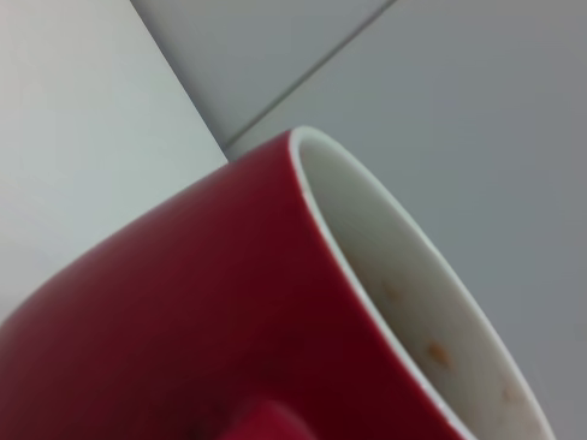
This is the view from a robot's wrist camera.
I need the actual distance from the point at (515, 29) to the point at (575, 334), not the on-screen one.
14.9 centimetres.
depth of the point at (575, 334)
35.0 centimetres.
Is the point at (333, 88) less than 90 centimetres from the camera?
Yes.
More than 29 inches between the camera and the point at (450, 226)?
No.
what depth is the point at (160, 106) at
33.4 centimetres.
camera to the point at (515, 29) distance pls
34.5 centimetres.
